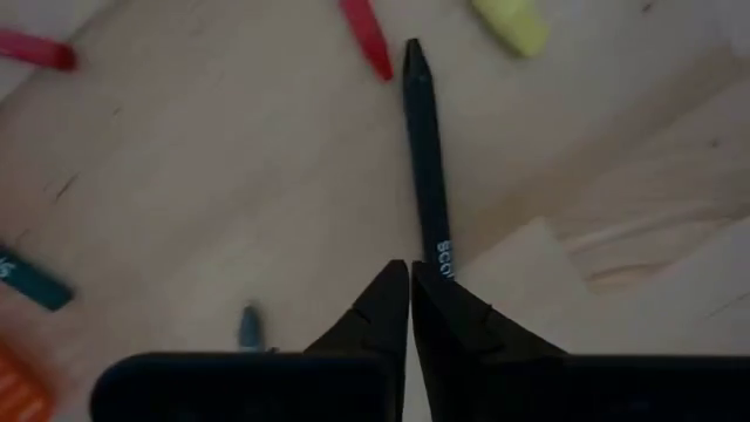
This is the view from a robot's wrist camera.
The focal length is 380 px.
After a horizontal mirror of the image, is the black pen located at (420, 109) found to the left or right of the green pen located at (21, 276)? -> Left
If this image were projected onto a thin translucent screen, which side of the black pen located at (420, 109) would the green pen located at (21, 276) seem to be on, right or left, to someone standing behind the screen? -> Right
